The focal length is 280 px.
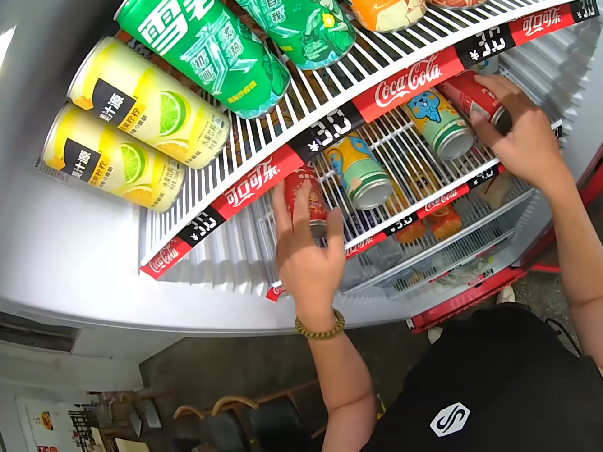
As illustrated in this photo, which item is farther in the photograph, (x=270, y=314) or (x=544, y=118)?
(x=270, y=314)

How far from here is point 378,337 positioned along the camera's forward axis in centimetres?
145.9

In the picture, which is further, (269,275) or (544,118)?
(269,275)

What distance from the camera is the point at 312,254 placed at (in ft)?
1.103

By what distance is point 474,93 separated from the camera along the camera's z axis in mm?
259

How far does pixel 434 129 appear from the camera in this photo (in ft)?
0.950

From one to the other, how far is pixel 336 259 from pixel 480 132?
0.235 m

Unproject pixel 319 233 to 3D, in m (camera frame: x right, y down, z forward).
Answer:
(0.024, 0.010, 0.379)

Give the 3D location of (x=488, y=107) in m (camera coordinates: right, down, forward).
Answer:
(0.209, -0.142, 0.244)

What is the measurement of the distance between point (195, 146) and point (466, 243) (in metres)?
0.983

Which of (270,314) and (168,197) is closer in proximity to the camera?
(168,197)

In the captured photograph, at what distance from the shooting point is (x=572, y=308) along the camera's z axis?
240mm

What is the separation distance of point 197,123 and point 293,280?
0.228 metres

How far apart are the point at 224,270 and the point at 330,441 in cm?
28.4

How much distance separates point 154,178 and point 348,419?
397 mm

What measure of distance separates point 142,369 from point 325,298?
353.5 centimetres

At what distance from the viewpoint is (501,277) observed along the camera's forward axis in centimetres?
95.5

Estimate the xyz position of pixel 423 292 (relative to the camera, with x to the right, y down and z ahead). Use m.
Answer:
(0.550, 0.303, 1.145)

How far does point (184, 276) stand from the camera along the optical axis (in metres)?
0.297

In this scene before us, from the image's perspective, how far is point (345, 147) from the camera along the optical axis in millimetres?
349

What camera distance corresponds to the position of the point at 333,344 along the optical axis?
1.204 feet
